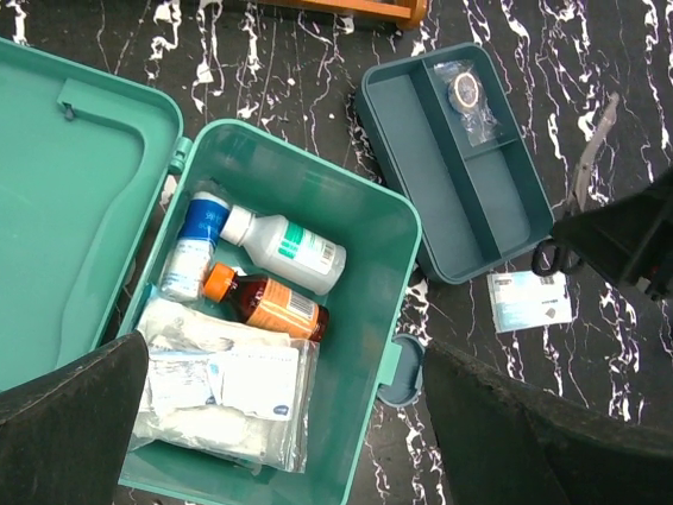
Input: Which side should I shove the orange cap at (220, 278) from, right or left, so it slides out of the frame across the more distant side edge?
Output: left
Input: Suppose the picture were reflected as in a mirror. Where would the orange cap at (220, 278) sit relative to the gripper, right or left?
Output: right
